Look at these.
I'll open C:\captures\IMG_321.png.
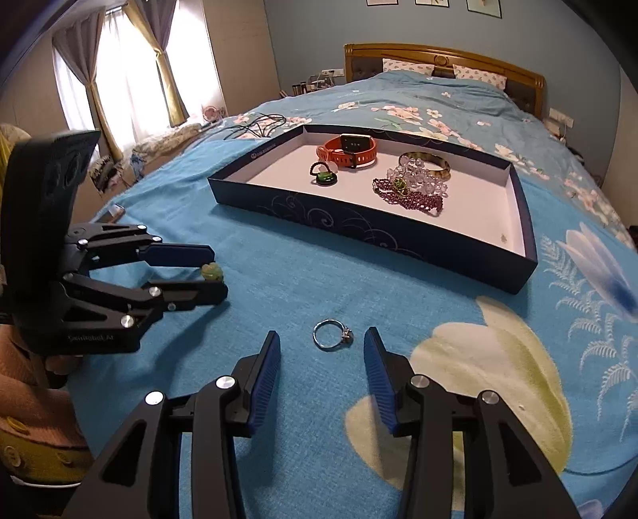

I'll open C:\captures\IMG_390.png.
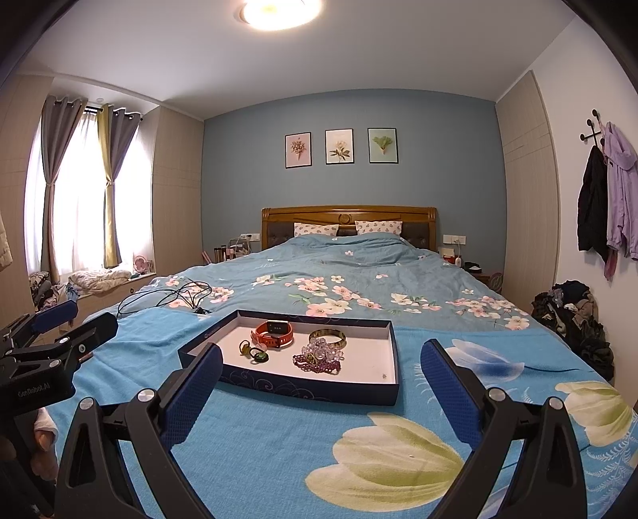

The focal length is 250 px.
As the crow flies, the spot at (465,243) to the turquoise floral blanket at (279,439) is 2587 mm.
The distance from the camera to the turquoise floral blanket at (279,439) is 200 mm.
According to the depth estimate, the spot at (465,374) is 75 mm from the camera.
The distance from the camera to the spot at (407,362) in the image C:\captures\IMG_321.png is 92 mm.
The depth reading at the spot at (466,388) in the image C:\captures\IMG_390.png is 67 mm.
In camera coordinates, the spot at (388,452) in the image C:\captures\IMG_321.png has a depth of 87 mm.
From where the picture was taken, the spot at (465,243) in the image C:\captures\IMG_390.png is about 2213 mm away.
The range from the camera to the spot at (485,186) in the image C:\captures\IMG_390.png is 2021 mm.
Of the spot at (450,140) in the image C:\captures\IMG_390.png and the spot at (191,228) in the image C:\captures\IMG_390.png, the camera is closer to the spot at (450,140) in the image C:\captures\IMG_390.png.
